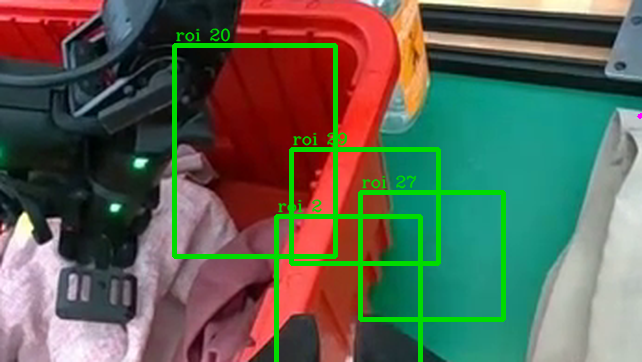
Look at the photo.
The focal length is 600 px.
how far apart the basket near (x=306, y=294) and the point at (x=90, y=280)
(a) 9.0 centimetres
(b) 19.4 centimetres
(b) 19.4 centimetres
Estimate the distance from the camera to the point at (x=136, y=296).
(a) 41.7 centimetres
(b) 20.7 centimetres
(a) 41.7 centimetres
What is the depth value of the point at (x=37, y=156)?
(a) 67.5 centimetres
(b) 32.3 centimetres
(b) 32.3 centimetres
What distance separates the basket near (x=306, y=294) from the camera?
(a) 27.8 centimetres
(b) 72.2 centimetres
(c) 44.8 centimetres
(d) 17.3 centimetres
(a) 27.8 centimetres
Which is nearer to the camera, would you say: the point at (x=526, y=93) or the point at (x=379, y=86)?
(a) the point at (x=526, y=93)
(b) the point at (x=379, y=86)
(b) the point at (x=379, y=86)
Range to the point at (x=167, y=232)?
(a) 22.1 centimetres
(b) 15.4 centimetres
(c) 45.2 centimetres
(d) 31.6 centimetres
(c) 45.2 centimetres
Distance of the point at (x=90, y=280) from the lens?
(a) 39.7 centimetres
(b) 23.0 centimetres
(a) 39.7 centimetres
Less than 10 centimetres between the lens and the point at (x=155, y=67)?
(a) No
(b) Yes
(a) No
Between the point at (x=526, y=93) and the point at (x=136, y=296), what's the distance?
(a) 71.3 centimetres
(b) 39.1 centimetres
(b) 39.1 centimetres
